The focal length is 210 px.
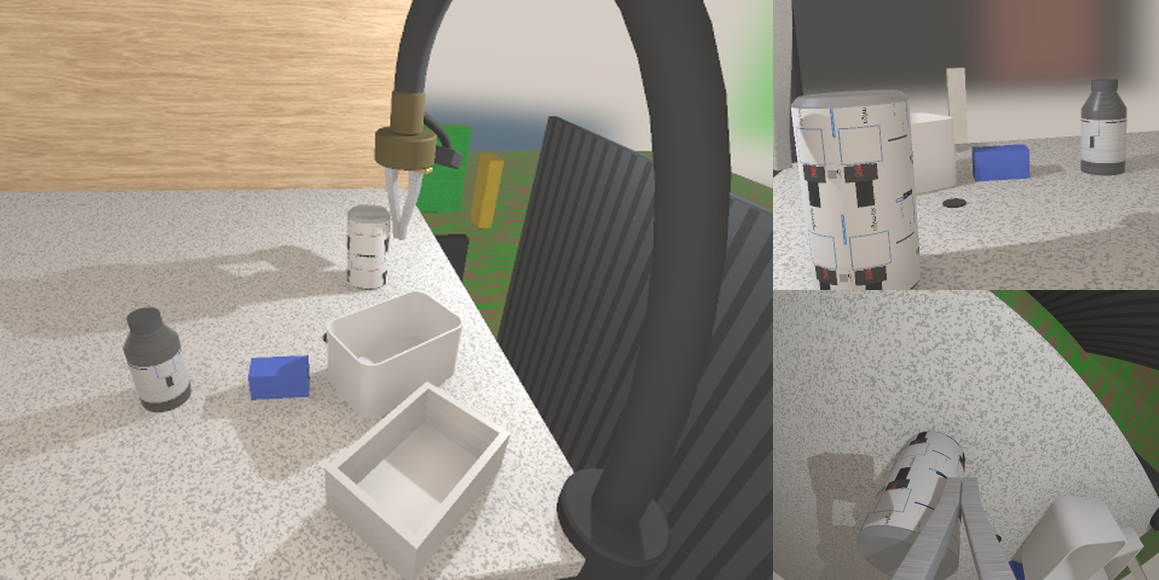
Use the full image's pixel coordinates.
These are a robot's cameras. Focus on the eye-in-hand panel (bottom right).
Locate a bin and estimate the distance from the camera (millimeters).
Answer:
(1068, 534), 186 millimeters

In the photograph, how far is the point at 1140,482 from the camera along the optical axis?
0.735 ft

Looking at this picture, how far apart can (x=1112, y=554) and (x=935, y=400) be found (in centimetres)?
28.8

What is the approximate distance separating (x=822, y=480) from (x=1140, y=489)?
0.475 metres

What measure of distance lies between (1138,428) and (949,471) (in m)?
1.671

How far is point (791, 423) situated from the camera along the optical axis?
0.668 feet

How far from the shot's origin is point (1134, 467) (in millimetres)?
212

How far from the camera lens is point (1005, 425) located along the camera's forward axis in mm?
194

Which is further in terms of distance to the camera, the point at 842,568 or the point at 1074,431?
the point at 842,568

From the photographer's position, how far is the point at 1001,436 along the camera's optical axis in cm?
19.9

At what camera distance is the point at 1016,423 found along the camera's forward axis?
193 millimetres

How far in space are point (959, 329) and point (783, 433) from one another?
0.271 m

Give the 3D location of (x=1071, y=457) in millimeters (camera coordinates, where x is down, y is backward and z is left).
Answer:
(25, -207, -117)

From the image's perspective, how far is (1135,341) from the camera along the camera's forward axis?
0.476m

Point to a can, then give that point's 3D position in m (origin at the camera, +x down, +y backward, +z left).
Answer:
(912, 503), at (0.039, -0.110, 0.031)

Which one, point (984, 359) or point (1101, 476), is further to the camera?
point (1101, 476)

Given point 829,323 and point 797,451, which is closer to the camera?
point 829,323

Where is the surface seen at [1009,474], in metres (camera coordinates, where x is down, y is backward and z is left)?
(0.043, -0.219, -0.047)

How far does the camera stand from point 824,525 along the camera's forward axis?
0.295 metres
